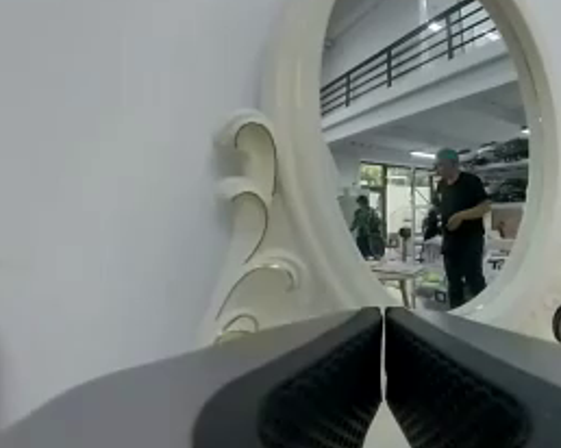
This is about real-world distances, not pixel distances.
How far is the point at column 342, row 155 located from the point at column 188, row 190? 17.3 centimeters.
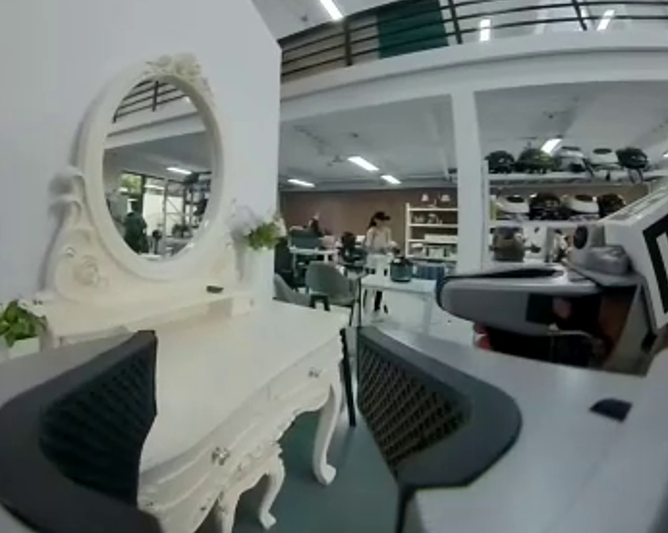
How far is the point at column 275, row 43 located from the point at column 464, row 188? 226.2 centimeters.
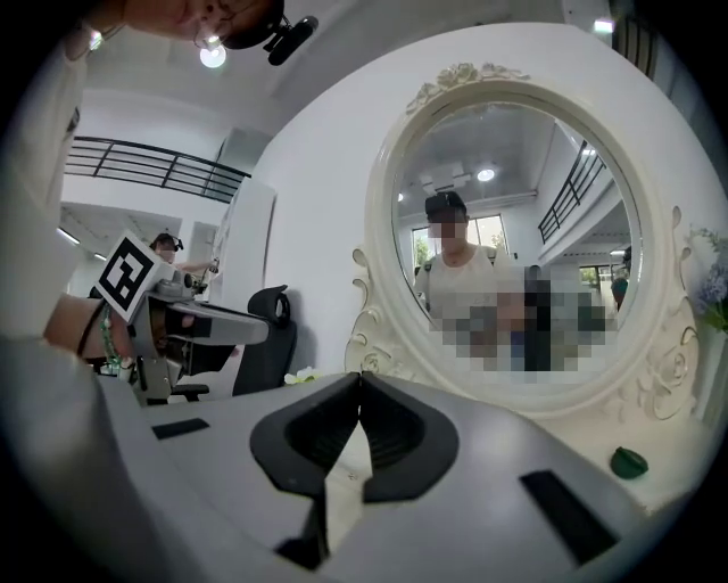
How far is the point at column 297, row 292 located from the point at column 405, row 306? 56.0 centimeters.
